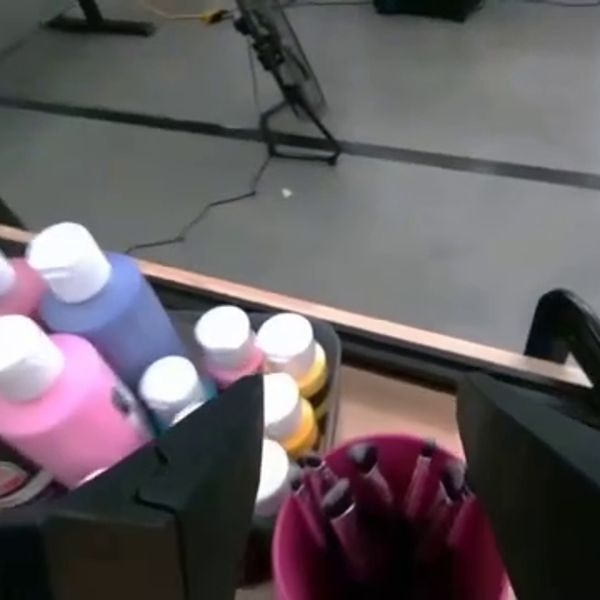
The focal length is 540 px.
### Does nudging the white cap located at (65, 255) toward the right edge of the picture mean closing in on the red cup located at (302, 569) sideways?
Yes.

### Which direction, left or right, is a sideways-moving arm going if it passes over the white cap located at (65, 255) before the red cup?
Right.

